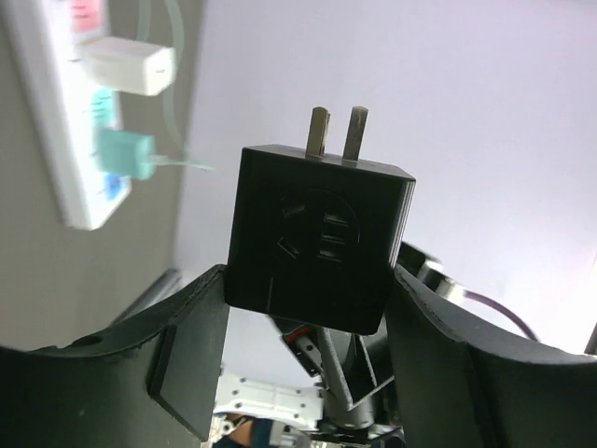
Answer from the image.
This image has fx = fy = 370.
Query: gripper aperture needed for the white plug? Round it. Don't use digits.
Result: Four centimetres
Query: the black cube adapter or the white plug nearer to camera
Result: The black cube adapter
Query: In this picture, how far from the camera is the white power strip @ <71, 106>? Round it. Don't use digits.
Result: Thirty centimetres
